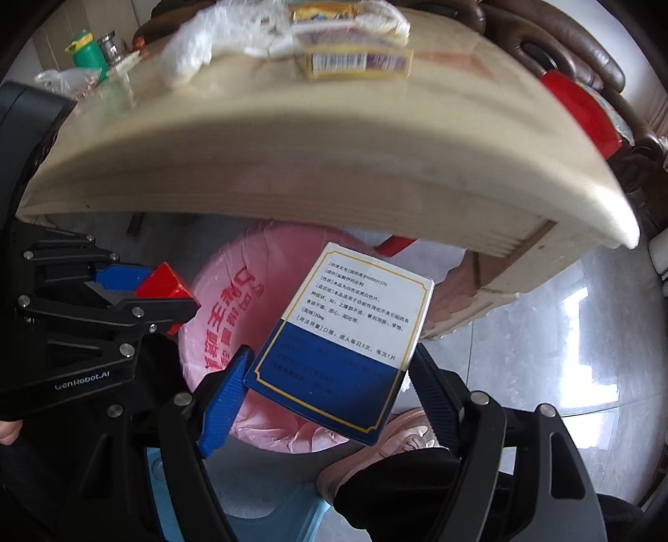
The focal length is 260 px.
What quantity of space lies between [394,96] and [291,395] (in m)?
0.15

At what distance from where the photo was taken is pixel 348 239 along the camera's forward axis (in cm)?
29.1

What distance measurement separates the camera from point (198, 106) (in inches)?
4.29

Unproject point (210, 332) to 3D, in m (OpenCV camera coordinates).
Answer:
(-0.156, 0.066, 0.302)

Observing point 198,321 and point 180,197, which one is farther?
point 198,321

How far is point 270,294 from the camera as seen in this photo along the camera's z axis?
399 mm

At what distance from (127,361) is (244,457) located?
49.5 centimetres

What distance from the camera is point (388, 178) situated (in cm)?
13.4

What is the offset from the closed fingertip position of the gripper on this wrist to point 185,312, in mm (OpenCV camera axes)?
(-87, -19, 4)

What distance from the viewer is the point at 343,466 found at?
0.38 m

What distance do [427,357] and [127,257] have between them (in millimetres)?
844

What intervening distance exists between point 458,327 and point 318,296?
36.7 centimetres

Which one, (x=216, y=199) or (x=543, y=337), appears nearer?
(x=216, y=199)

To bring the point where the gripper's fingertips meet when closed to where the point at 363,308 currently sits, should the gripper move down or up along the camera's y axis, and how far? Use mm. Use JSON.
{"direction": "up", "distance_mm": 24}

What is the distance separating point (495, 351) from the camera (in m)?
0.49

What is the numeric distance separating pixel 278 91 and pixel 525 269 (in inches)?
9.57

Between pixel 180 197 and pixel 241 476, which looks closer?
pixel 180 197

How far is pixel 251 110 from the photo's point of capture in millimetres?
103

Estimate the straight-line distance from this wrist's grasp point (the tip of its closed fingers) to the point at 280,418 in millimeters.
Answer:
202

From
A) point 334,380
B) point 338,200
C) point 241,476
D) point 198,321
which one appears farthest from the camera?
point 241,476

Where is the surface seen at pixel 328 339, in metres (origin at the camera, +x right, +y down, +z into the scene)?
(-0.001, 0.024, 0.107)

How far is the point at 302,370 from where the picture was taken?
10.0 cm

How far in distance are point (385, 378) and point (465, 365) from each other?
1.619 ft

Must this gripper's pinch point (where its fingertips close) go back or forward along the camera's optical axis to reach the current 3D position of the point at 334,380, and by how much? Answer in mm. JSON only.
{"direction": "back", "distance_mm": 32}

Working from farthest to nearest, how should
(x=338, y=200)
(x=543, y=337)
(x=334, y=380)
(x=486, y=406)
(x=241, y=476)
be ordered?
(x=543, y=337), (x=241, y=476), (x=338, y=200), (x=334, y=380), (x=486, y=406)

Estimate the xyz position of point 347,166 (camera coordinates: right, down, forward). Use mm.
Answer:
(9, -60, 125)

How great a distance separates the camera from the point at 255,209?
20.3 centimetres
